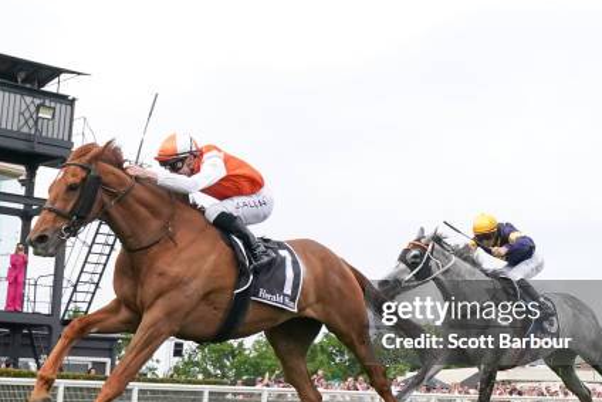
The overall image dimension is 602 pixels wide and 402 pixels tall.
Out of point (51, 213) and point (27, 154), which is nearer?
point (51, 213)

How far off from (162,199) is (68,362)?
23227 mm

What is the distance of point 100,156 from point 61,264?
18946 mm

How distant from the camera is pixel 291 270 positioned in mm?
6944

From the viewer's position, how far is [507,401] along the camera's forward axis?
70.9ft

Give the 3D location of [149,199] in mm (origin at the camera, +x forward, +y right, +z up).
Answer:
(6369, -1091, 10)

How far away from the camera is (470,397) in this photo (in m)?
20.6

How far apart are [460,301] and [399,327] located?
2.74ft

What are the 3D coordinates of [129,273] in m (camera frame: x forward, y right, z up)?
(6.22, -1.21, -0.51)

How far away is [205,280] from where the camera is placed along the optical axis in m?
6.21

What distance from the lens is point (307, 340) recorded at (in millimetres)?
7678

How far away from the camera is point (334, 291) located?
744 centimetres

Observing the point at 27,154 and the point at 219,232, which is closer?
the point at 219,232

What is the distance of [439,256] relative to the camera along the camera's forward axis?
936 centimetres

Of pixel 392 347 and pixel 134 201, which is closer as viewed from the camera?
pixel 134 201

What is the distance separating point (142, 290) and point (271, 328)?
170 cm

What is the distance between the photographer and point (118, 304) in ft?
20.5

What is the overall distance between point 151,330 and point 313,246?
2.17 meters

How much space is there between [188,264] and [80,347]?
2193cm

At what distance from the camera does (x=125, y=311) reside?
622 centimetres

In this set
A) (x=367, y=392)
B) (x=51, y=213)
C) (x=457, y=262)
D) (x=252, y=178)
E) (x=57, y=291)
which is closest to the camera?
(x=51, y=213)

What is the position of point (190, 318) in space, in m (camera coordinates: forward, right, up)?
(6.18, -0.77, -0.83)

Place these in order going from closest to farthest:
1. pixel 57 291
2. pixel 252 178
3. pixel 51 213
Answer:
1. pixel 51 213
2. pixel 252 178
3. pixel 57 291
